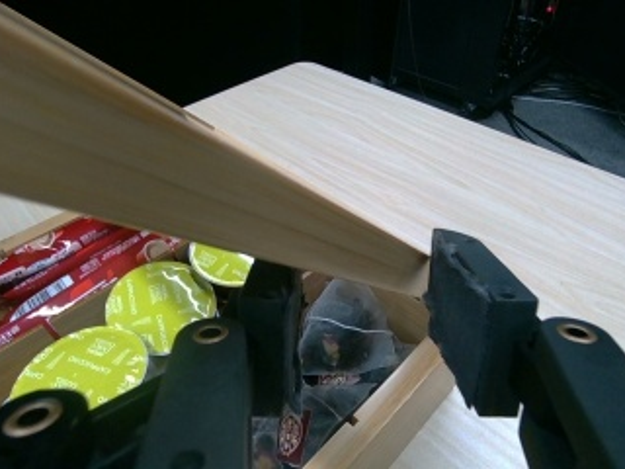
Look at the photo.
### Work out how far the spot at pixel column 538, row 124 is from the camera's viewpoint. Measure in centimeters. Say it as you would aloud.
one hundred sixty-nine centimetres

### Work out how far the spot at pixel column 299, row 231 is from the camera's viewpoint. Measure in centimeters. Say it as you would aloud.
seven centimetres

### Work out how far the spot at pixel column 418, row 423 is from the camera's viewpoint. Measure in centimeters. Say it as you would aloud.
twenty-three centimetres

### Work out how far the spot at pixel column 512, row 112 is from the camera's viewpoint. Measure in centimeters. Say it as you would aloud.
one hundred seventy-three centimetres

### Work out how far the spot at pixel column 323, row 378 is from the camera's viewpoint. Measure in centimeters. Say it as you would aloud.
twenty centimetres

### Work out how far the spot at pixel column 620, row 112 is from the camera's viewpoint. Measure in centimeters. Say it as you would aloud.
one hundred seventy-two centimetres

